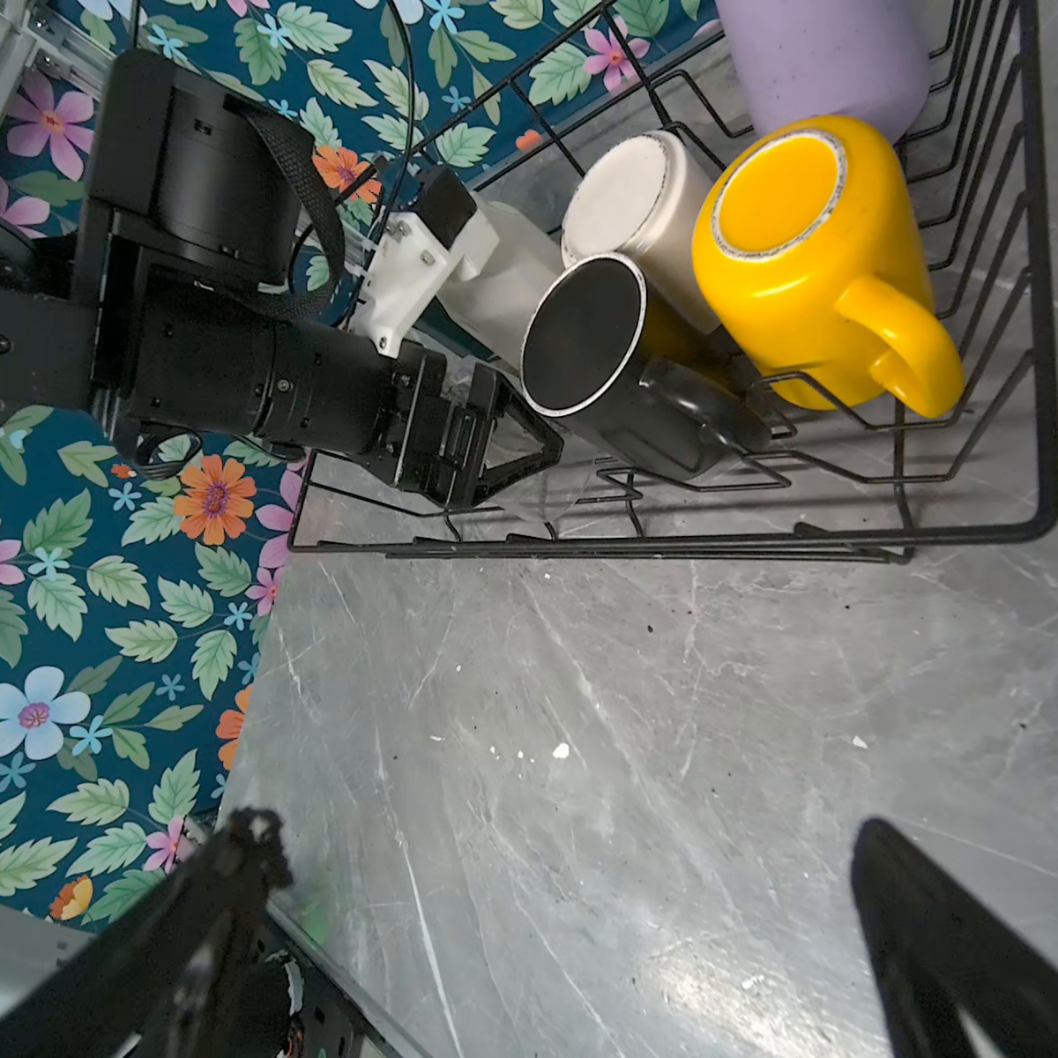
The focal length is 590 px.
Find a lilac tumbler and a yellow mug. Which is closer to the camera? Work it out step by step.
Lilac tumbler: at (825, 56), depth: about 27.3 cm
Yellow mug: at (808, 248), depth: about 21.2 cm
Comparison: 21.2 < 27.3
Answer: yellow mug
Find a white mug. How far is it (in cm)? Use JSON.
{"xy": [637, 204], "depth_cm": 30.1}
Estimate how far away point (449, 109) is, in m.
0.626
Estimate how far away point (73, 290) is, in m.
0.205
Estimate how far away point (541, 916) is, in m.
0.352
